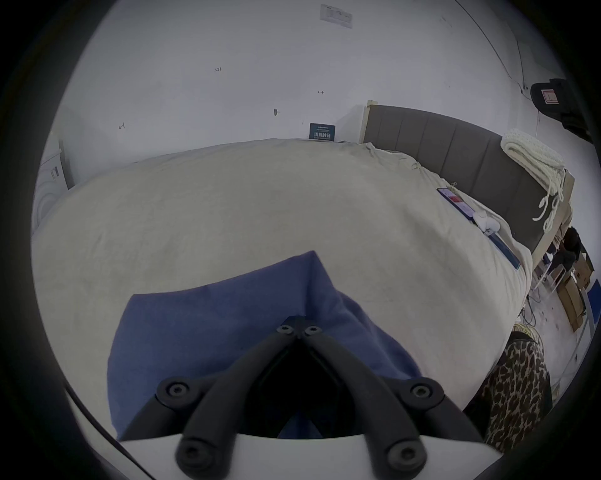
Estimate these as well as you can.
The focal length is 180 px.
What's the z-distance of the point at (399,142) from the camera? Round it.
about 73cm
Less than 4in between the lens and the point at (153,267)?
no
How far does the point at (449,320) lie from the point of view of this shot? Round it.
about 15cm
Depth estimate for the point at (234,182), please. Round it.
about 36cm
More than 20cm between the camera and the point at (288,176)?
yes
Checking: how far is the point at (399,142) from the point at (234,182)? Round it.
about 83cm
